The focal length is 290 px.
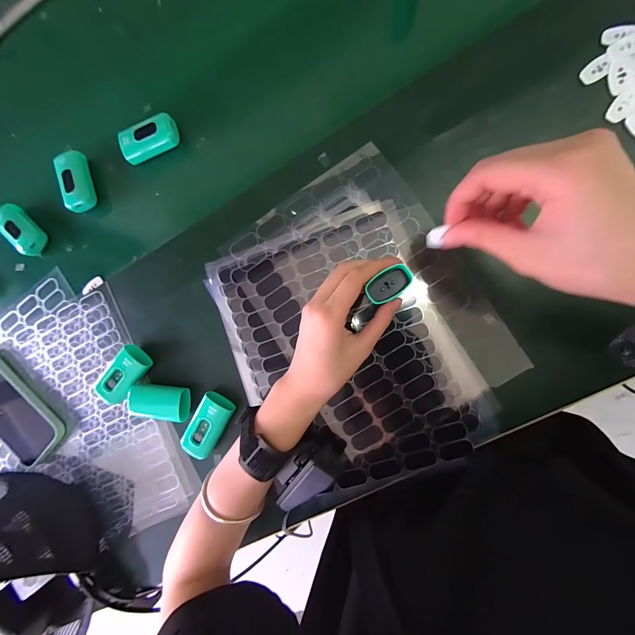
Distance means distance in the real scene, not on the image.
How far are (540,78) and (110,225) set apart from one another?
0.519 meters

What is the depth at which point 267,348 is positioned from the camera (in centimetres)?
31.1

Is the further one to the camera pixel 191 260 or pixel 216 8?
pixel 216 8

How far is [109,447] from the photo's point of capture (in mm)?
358

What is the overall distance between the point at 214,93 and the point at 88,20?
15.6 centimetres

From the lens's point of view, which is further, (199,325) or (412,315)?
(199,325)

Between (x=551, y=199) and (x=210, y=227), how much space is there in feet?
0.976

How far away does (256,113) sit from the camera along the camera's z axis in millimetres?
474

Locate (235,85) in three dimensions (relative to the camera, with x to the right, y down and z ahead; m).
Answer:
(-0.123, -0.348, 0.442)

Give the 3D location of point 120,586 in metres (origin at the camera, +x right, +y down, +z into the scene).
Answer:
(-0.229, 0.313, 0.343)

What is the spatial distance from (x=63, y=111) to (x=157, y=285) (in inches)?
12.43

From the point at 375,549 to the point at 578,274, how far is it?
234mm

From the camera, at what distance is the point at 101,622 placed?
122.8cm

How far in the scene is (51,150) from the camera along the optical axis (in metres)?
0.428

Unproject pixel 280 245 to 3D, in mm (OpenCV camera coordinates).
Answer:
(-38, -74, 305)

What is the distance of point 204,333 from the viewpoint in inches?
13.36

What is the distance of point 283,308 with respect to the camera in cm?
30.7

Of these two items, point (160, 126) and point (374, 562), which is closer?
point (374, 562)

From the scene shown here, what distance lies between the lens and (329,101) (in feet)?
1.608

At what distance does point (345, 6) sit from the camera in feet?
1.355

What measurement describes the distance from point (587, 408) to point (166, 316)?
3.957 feet

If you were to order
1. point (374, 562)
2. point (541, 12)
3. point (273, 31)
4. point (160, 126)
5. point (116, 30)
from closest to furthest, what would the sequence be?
point (374, 562), point (541, 12), point (160, 126), point (116, 30), point (273, 31)

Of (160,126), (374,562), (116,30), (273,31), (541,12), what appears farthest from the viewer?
(273,31)
